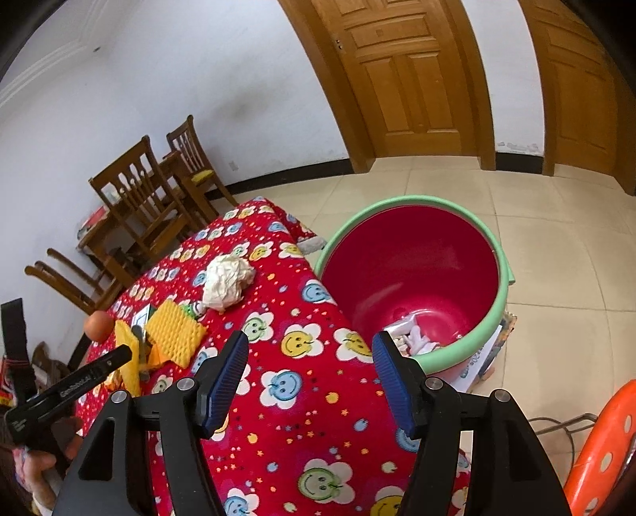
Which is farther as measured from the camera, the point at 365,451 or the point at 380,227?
the point at 380,227

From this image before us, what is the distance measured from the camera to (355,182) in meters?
1.552

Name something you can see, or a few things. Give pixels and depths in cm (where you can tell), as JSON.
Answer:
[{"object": "crumpled white paper ball", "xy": [227, 282], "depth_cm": 25.7}, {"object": "orange plastic stool", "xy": [600, 457]}]

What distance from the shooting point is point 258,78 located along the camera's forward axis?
128.0 cm

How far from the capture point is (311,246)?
0.591m

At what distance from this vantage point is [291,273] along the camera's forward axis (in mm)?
273

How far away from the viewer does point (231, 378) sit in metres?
0.087

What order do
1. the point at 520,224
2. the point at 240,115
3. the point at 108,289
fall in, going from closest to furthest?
the point at 520,224
the point at 108,289
the point at 240,115

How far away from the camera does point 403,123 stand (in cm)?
137.7

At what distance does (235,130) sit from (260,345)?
2.027m

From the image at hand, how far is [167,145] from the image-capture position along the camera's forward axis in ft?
6.871

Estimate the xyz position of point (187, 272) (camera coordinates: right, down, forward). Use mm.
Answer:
(-219, 2, 390)

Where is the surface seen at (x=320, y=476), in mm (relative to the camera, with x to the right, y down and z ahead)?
(5, 136, 122)

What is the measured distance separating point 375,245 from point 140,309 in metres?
0.443

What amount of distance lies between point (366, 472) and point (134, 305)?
19.79 inches

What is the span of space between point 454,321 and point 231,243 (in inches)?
16.81

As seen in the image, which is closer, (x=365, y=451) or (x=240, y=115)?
(x=365, y=451)

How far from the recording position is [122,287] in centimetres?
109.8
